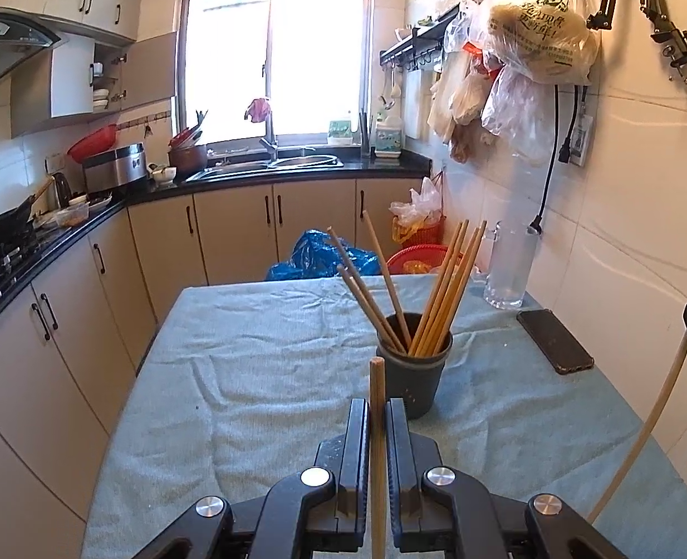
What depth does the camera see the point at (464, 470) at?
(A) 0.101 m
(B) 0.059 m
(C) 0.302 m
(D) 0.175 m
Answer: C
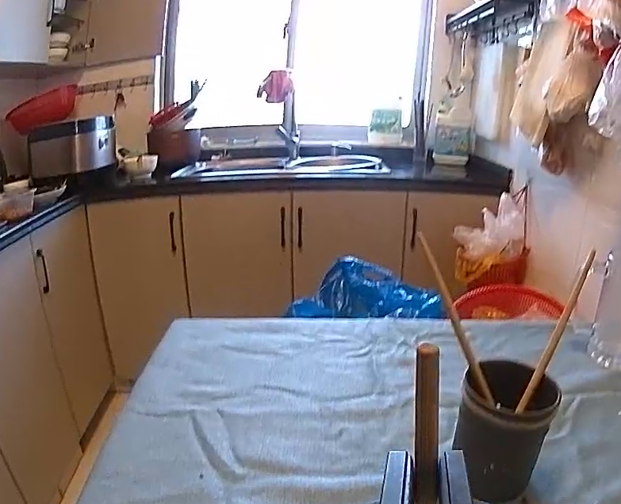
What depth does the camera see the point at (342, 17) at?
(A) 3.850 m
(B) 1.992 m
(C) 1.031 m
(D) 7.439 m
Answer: B
